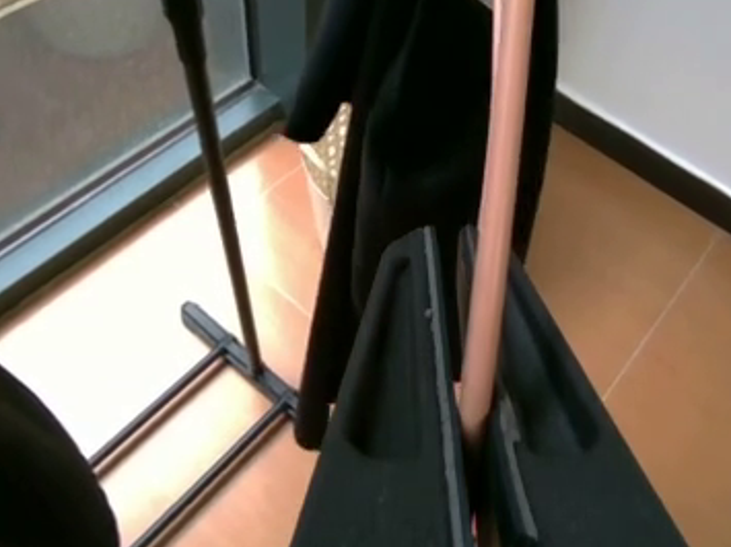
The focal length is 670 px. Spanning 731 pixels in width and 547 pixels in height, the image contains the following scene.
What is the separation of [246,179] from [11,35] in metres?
0.56

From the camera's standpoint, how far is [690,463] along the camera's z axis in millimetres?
1161

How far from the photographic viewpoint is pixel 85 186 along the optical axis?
1.38m

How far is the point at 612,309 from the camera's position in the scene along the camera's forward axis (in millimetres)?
1348

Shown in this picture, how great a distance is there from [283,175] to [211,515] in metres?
0.77

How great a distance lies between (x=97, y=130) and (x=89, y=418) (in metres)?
0.56

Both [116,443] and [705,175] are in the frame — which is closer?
[116,443]

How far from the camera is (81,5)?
1154 mm

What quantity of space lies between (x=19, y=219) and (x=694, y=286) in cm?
136.6

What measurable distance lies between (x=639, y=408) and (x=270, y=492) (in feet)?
2.24

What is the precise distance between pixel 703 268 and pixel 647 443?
448mm

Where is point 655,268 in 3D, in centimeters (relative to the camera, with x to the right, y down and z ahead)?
(62.2, -1.2, 141.1)

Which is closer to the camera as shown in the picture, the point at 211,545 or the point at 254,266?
the point at 211,545

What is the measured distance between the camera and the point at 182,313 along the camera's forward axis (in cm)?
129.3

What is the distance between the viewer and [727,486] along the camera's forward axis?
3.733 ft

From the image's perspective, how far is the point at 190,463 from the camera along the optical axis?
44.78 inches

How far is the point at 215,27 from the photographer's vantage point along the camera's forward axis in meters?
1.40

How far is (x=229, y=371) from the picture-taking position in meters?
1.24

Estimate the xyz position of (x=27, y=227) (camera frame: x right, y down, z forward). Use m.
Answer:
(-0.648, -0.090, 1.315)

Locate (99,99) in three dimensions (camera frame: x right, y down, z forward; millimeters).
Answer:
(-503, -331, 1295)
